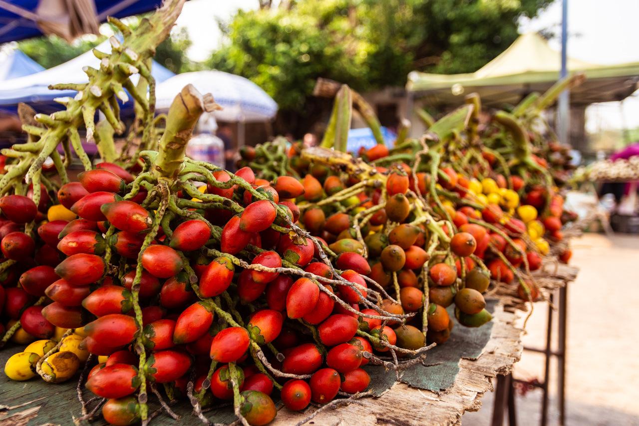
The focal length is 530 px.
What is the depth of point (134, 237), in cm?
50.9
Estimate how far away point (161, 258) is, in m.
0.495
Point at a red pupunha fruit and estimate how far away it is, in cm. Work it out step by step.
Position in the image: (114, 381)
Edge pixels: (86, 385), (138, 377)
Span in pixels = sqrt((138 - 86)^2 + (385 - 377)^2) = 53 px
True span ≈ 4.8 cm
Distance = focal length * true span / span in pixels = 530 * 4.8 / 53 = 48.0 cm
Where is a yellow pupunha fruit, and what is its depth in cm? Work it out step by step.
Position in the image: (61, 366)
Edge pixels: (44, 371), (79, 359)
Span in pixels = sqrt((79 - 44)^2 + (371 - 359)^2) = 37 px
True span ≈ 3.7 cm
Distance = focal length * true span / span in pixels = 530 * 3.7 / 37 = 53.0 cm
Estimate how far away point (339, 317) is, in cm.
51.0
